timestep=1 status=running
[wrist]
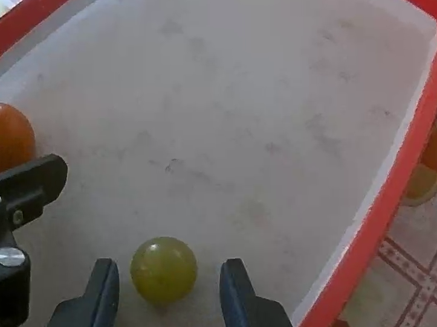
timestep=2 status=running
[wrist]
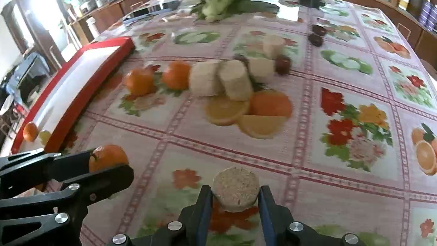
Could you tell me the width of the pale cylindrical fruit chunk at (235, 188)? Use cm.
2.9
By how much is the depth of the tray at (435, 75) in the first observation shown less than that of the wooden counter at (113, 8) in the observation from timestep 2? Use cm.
80.3
